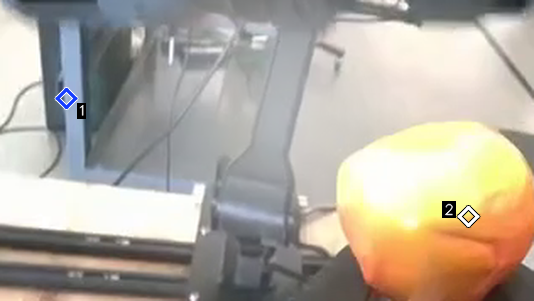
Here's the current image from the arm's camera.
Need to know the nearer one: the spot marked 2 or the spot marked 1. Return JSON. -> {"result": "spot marked 2"}
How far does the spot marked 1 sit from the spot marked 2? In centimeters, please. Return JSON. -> {"result_cm": 173.0}
